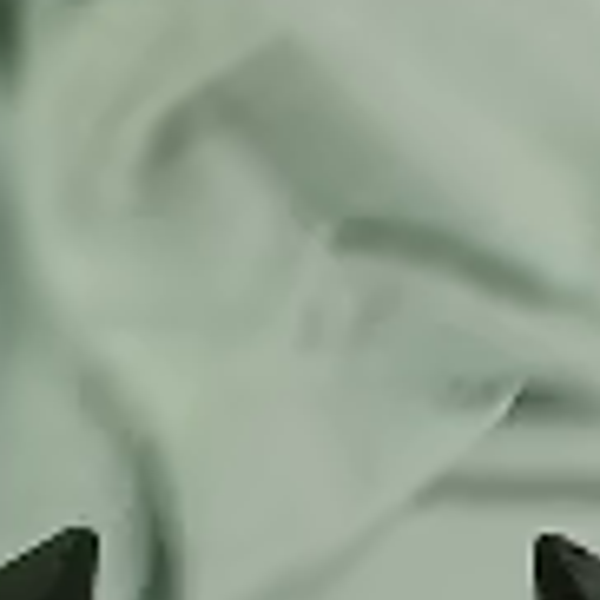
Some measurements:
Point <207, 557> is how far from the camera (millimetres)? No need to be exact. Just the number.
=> 320
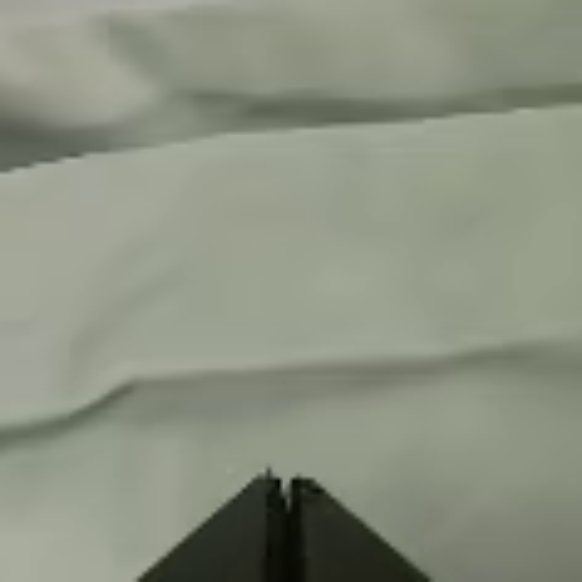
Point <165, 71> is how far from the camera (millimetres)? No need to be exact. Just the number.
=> 269
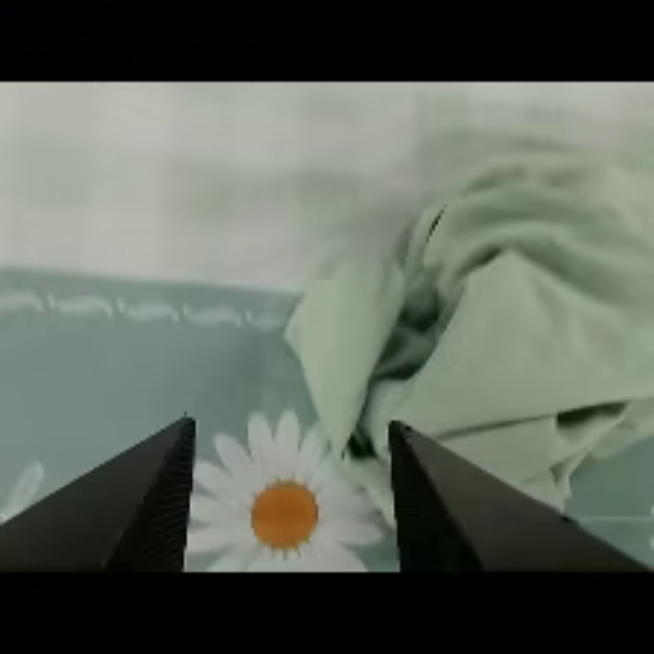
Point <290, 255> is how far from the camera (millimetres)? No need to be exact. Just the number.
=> 406
